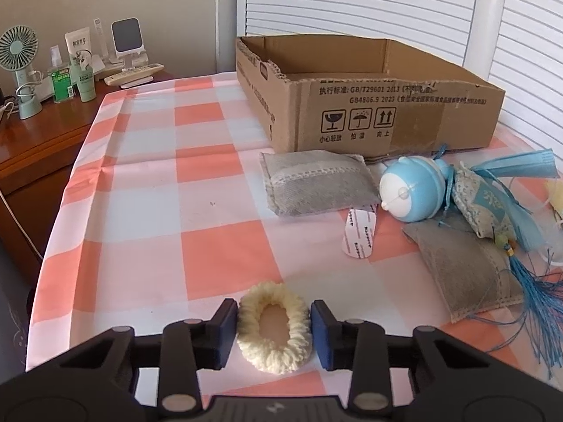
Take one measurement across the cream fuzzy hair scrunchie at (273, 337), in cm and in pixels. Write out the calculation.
Actual span ≈ 4.3 cm
Edge pixels: (274, 282), (274, 374)
Span in pixels = 374 - 282 = 92 px
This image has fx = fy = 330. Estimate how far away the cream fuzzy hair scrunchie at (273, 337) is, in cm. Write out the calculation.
Depth = focal length * actual span / span in pixels = 330 * 4.3 / 92 = 15.4 cm
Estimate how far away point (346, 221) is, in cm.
22.0
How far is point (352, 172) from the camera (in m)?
0.236
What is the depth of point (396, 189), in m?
0.205
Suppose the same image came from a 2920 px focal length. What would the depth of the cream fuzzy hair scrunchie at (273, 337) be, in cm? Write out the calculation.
Depth = focal length * actual span / span in pixels = 2920 * 4.3 / 92 = 136.5 cm
